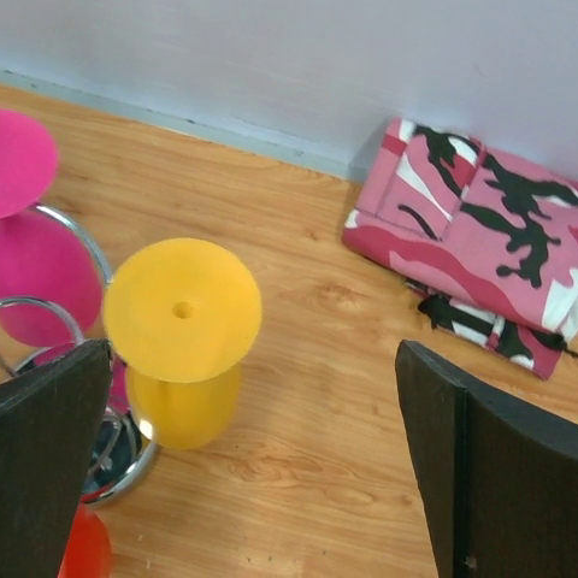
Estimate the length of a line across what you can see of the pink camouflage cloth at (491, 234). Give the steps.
Real span ≈ 20.2 cm
Endpoints: (446, 328), (528, 160)
Span in the image = √((528 - 446)² + (328 - 160)²) = 187 px
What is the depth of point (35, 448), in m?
0.10
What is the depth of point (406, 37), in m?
0.48
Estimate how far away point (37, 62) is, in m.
0.61
